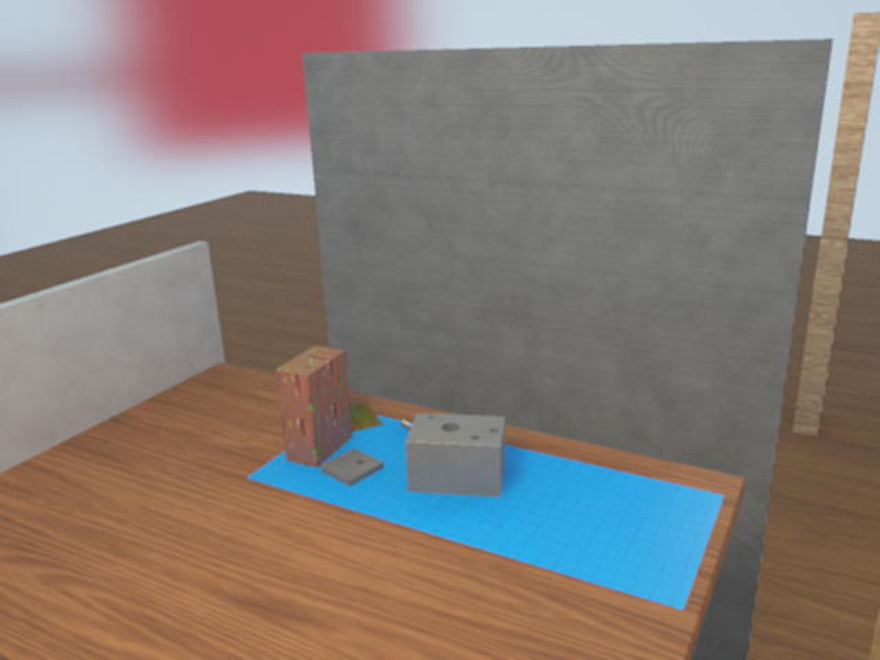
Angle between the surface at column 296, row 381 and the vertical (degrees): 1°
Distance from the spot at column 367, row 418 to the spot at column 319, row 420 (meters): 0.151 metres
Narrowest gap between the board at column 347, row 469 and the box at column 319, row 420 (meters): 0.010 metres
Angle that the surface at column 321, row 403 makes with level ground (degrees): 90°
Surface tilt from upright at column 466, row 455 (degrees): 0°
